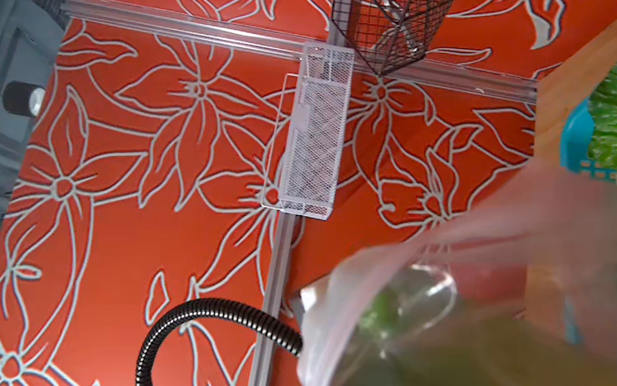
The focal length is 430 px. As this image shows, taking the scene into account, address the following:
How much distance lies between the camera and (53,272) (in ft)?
2.63

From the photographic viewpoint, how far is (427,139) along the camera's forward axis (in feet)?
2.77

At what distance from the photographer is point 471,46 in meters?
0.76

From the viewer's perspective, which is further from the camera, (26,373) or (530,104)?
(530,104)

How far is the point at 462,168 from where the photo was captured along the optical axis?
83.4 cm

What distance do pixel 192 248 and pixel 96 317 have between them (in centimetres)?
19.9

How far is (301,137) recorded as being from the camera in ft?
2.35

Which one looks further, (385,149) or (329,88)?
(385,149)

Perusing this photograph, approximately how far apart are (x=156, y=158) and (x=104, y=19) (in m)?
0.29

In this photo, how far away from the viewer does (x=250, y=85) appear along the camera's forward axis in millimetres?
851

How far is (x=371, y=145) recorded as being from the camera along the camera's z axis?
2.762 feet

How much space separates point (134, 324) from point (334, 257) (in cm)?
37.3

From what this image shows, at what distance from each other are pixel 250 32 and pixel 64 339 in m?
0.62

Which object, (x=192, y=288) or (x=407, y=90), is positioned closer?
(x=192, y=288)

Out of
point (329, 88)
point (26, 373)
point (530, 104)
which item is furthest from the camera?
point (530, 104)

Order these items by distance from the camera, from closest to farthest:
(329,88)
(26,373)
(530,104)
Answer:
1. (329,88)
2. (26,373)
3. (530,104)

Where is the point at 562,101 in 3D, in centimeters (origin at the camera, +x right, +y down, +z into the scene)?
(42.0, -14.3, 70.4)

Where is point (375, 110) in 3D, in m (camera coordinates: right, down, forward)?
(0.133, -0.156, 0.853)

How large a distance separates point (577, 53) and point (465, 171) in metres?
0.26

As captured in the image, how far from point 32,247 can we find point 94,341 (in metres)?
0.20

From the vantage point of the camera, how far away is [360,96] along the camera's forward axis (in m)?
0.86

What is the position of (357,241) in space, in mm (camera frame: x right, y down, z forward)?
(92, 81, 814)

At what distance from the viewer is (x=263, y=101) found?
846mm
